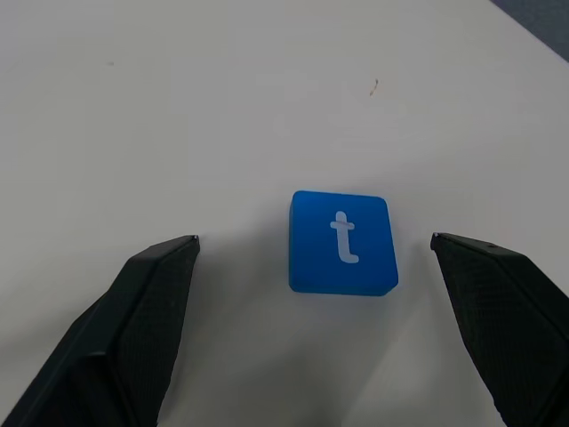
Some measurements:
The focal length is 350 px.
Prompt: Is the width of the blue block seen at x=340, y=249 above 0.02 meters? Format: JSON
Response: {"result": true}

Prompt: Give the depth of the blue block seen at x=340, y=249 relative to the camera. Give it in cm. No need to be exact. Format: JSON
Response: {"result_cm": 11}

